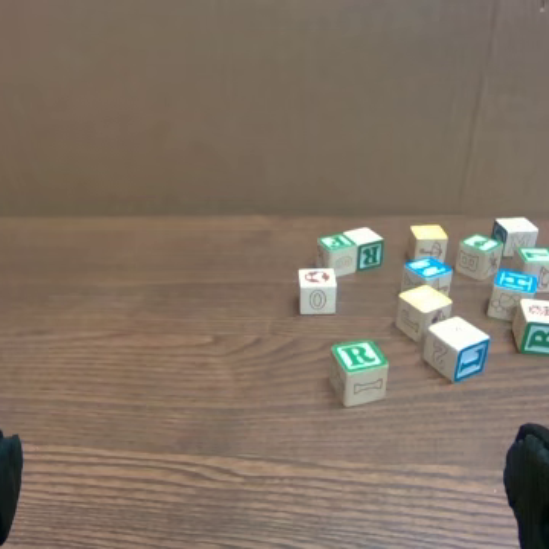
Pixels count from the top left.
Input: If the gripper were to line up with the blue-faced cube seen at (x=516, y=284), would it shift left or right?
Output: Easy: right.
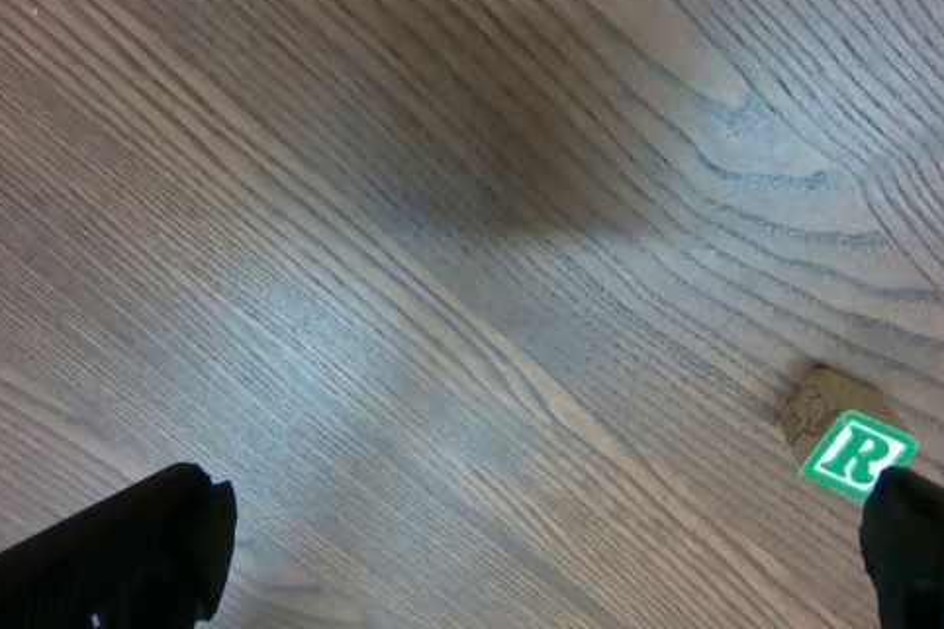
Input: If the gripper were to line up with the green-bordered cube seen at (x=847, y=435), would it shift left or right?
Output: Easy: right.
